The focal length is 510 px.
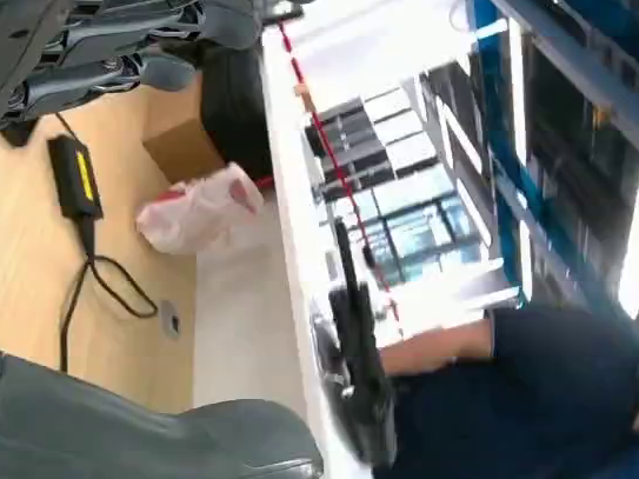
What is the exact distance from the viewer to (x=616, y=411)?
1011mm

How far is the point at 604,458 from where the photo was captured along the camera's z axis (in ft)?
3.31

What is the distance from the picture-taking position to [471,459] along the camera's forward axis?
1029 millimetres

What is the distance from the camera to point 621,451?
1009 mm

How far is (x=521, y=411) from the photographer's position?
104.8cm

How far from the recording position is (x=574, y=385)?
1030mm

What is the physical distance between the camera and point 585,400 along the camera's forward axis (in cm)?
102.0

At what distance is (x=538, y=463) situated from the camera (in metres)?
1.02
